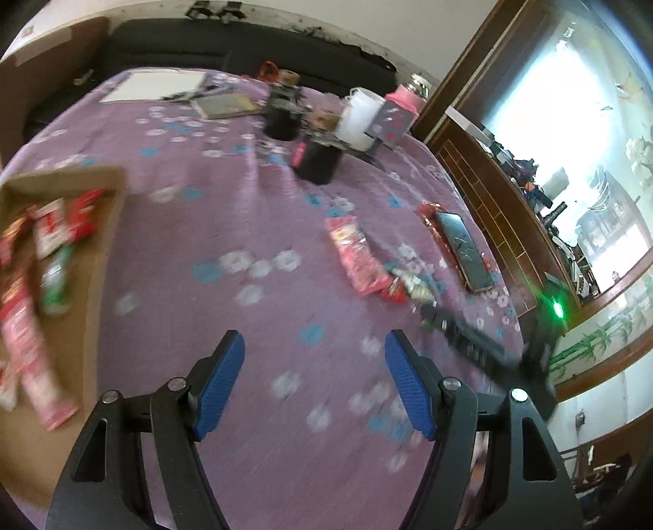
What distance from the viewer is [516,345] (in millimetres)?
322

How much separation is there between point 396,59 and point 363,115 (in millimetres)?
1456

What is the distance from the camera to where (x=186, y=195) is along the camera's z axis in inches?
9.23

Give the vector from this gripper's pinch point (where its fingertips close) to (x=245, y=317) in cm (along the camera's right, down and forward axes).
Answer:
(-5.6, 0.6, 6.7)

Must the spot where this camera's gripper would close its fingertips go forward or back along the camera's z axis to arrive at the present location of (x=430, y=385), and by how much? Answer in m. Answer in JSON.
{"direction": "back", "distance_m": 0.057}

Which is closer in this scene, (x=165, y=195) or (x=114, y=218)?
(x=114, y=218)

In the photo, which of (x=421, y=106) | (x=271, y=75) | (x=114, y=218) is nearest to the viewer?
(x=114, y=218)

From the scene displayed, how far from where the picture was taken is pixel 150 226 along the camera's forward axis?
0.662 ft

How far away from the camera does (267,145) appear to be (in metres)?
0.339

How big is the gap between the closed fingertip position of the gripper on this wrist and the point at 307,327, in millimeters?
86

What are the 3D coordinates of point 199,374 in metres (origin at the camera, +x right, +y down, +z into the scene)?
(-0.042, 0.039, 0.079)

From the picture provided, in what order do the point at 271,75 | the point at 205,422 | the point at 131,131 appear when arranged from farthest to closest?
the point at 271,75, the point at 131,131, the point at 205,422

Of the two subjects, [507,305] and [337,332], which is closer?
[337,332]

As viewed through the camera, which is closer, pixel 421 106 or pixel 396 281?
pixel 396 281

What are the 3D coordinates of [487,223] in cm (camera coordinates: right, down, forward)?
(73.4, -18.6, 87.2)

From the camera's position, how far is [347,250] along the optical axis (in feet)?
0.878

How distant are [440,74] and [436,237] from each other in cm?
174.3

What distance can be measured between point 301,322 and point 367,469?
14.6 cm

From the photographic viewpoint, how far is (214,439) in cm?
13.6

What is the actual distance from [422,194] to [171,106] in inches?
19.20

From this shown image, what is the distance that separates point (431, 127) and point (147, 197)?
1715 millimetres

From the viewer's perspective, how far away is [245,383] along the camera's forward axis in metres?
0.169

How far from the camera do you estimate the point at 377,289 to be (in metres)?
0.254

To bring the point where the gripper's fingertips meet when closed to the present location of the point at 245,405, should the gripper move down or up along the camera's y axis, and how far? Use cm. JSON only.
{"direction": "down", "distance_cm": 6.6}

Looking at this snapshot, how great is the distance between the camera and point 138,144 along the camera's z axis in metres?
0.247

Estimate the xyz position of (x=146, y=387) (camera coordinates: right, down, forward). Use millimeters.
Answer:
(-120, 86, 135)

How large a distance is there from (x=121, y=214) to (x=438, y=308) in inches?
13.39
